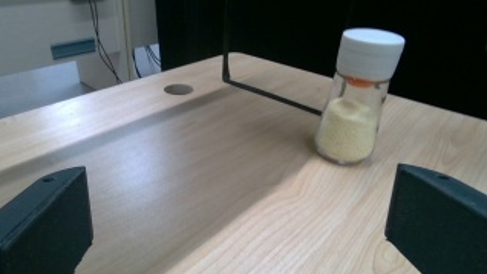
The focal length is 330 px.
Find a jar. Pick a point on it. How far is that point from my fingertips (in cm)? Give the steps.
Where the fingertips would meet: at (232, 181), depth ≈ 11.4 cm
Jar: at (359, 95), depth ≈ 32.0 cm
Ahead = object depth - fingertip depth = 32.0 - 11.4 = 20.6 cm
Right of the fingertips ≈ 14.0 cm
Down from the fingertips ≈ -6.9 cm
Straight-line distance = √(ahead² + right² + down²) = √(20.6² + 14.0² + (-6.9)²) = 25.8 cm
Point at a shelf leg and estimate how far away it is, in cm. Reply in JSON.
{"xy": [225, 75], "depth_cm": 58.4}
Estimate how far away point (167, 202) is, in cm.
30.7
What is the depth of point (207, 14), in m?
1.38
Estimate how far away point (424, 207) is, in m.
0.08
